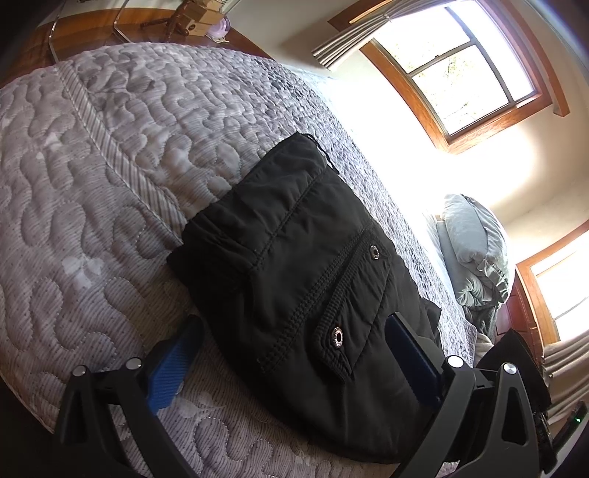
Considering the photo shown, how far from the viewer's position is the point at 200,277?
0.343ft

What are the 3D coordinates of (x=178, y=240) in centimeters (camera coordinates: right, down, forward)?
(-7.1, -0.6, 12.6)

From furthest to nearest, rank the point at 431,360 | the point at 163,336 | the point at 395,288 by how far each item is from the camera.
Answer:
the point at 395,288
the point at 163,336
the point at 431,360

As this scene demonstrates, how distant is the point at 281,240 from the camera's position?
12.9 centimetres

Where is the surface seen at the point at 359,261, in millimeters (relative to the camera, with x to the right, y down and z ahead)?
(50, 9, 166)

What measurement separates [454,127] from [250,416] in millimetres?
2419

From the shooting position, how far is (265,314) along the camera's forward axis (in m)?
0.105

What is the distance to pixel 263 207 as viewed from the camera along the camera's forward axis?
12.5 cm

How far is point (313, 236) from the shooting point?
0.149 metres

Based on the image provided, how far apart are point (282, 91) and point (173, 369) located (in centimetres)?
44.3

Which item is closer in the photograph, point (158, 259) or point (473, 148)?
point (158, 259)

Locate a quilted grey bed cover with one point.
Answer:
(92, 184)

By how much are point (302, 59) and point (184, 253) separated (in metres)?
2.178

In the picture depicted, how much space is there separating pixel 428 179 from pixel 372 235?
2.126m

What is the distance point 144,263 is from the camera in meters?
0.105

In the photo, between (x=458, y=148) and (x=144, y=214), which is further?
(x=458, y=148)

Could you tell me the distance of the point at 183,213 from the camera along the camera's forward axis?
0.133 metres

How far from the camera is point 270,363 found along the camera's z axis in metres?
0.097
